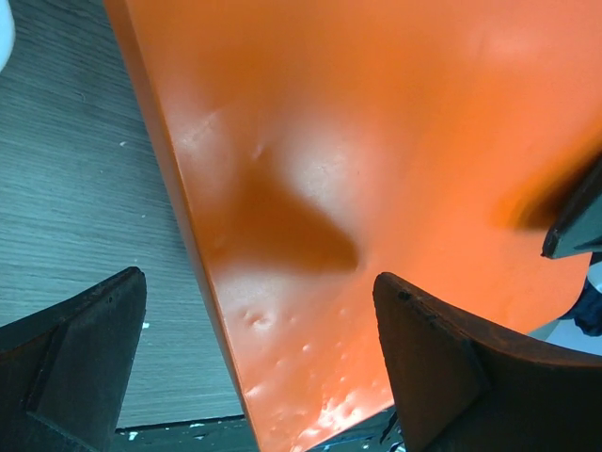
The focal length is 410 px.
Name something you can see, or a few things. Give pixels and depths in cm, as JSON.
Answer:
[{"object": "grey counter", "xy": [37, 188], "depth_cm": 19.4}, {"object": "orange lid", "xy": [393, 123], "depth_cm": 13.0}]

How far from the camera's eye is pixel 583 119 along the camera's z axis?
7.03 inches

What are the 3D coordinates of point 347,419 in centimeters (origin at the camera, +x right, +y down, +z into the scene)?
(2.2, 9.1, 19.2)

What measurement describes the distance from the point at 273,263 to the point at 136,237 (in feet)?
0.455

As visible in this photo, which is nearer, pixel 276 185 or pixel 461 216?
pixel 276 185

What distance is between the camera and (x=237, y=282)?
5.10 inches

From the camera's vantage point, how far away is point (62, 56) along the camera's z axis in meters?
0.176

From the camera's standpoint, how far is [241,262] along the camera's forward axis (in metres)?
0.127

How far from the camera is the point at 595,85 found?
172 mm

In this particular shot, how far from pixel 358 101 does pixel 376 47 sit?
0.049ft

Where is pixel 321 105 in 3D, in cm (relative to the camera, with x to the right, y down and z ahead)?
(0.5, -3.4, 11.5)

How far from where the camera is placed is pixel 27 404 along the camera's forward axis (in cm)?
7.0

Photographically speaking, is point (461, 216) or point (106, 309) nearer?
point (106, 309)

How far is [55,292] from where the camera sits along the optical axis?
22.4 cm

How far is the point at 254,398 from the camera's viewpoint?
0.520 ft

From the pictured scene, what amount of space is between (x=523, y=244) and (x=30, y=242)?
0.247 m

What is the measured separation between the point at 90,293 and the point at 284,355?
0.076 metres

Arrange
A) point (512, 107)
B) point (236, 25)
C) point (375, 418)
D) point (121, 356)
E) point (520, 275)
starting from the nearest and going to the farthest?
point (236, 25) → point (121, 356) → point (512, 107) → point (520, 275) → point (375, 418)
